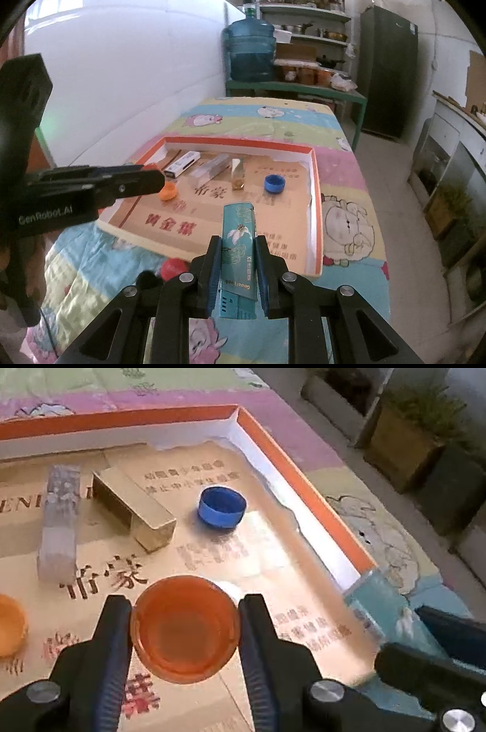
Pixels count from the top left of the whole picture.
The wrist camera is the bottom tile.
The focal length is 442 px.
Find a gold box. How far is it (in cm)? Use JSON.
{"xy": [136, 510], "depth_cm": 25.3}
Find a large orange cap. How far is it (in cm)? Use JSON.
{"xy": [184, 626], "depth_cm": 12.0}
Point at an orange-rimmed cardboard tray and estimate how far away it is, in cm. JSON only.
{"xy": [48, 431], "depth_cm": 28.7}
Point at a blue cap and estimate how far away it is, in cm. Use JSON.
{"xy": [222, 507], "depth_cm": 29.0}
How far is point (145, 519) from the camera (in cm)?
24.9
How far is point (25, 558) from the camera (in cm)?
22.9
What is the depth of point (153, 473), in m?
0.312
